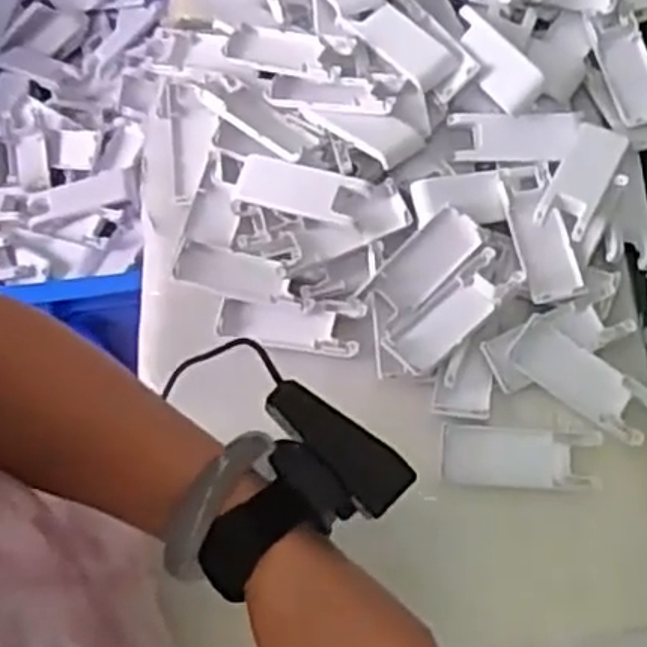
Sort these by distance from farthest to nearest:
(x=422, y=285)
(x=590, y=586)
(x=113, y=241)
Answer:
(x=113, y=241), (x=422, y=285), (x=590, y=586)

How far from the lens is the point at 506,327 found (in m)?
0.62

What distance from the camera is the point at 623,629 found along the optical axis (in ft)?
1.80

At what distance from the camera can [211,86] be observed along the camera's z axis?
0.70 m

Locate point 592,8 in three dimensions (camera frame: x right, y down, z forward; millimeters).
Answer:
(213, -250, 690)

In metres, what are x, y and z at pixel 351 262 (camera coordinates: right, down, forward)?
(0.021, -0.045, 0.657)

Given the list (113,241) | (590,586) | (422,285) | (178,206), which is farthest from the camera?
(113,241)

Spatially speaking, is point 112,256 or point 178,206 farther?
point 112,256

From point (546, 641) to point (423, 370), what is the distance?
0.19 meters

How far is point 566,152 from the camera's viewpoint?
64.9 centimetres

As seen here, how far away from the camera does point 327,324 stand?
0.65 meters

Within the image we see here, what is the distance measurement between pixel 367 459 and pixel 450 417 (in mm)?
215

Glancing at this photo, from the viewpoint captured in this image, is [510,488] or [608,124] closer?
[510,488]

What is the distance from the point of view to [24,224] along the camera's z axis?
33.71 inches

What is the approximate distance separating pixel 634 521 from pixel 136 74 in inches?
25.25

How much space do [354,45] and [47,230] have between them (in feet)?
1.15

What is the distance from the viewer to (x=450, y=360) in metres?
0.61

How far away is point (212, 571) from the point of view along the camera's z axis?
15.47 inches

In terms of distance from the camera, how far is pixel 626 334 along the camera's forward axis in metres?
0.61

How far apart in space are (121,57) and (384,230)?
17.63 inches

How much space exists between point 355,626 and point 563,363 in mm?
288

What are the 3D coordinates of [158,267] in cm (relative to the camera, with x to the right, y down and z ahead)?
(-12.0, -4.2, 67.1)
